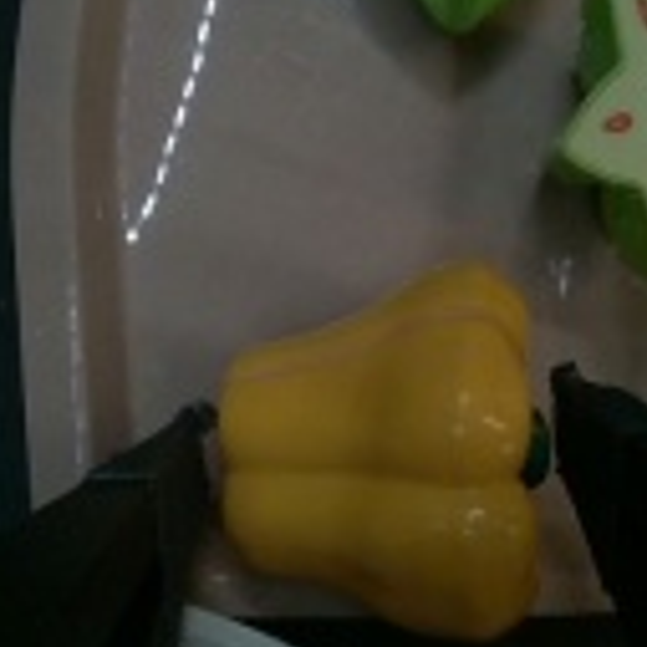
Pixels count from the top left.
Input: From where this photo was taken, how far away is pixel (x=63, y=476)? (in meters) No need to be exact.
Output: About 0.15 meters.
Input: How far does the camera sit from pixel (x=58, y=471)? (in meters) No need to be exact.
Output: Estimated at 0.15 meters.
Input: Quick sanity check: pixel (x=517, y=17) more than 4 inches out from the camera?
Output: yes
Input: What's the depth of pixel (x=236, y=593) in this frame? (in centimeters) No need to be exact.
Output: I'd estimate 16 centimeters.
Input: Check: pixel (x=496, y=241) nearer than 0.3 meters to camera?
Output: yes
